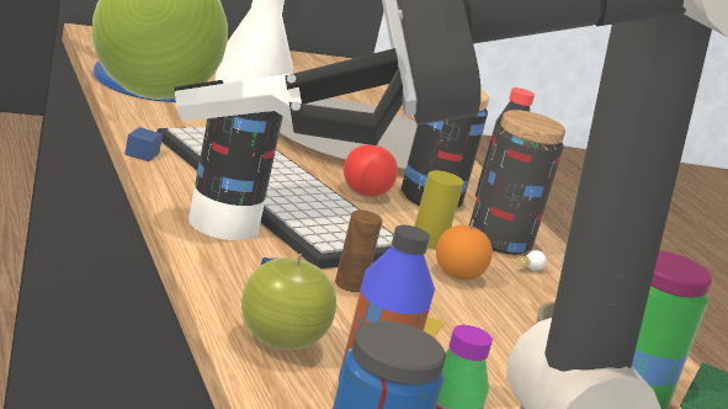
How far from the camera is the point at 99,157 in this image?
1957mm

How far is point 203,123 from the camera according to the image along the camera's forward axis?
5.102 feet

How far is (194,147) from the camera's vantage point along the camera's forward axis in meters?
1.42

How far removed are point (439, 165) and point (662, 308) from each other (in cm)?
44.2

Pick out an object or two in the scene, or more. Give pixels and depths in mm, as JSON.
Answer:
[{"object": "cylinder", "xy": [439, 205], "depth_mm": 1320}, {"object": "block", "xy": [143, 144], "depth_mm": 1381}]

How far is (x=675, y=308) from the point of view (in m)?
1.04

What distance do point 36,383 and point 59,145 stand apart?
45.6 centimetres

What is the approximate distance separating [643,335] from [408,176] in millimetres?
470

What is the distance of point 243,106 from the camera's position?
58.8 centimetres

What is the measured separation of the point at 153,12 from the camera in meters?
0.57

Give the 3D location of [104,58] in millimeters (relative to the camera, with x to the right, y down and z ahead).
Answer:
(-128, -72, 581)

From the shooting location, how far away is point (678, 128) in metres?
0.68

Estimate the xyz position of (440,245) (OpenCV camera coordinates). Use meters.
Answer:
(0.082, 0.044, 1.264)

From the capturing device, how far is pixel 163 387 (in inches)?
86.30
